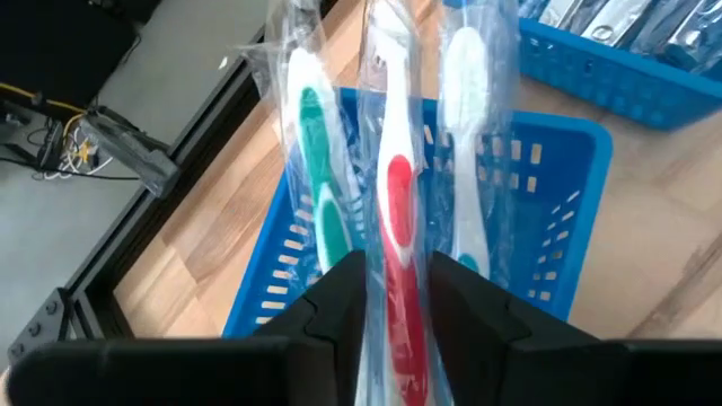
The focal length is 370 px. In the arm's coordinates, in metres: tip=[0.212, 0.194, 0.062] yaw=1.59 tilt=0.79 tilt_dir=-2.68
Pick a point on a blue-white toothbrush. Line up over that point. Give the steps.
Blue-white toothbrush: at (468, 158)
Going straight down, the gripper lands at: (447, 294)
Offset right in the image: about 0.025 m
Offset up in the image: about 0.031 m
Image right, in the arm's axes = (cos(yaw), sin(yaw)) = (cos(1.59), sin(1.59)) = (-0.019, 1.000)
Image up, in the arm's axes = (-sin(yaw), cos(yaw)) = (-1.000, -0.019)
Move = offset right * image right + offset up * image up = 0.025 * (-0.019, 1.000) + 0.031 * (-1.000, -0.019) = (-0.031, 0.024) m
Target = tip + move = (0.212, 0.194) + (-0.031, 0.024) = (0.181, 0.218) m
Length of the move = sqrt((-0.031)^2 + 0.024^2) = 0.039 m
Lined up before the move (within 0.02 m)? 0.039 >= 0.02, so no
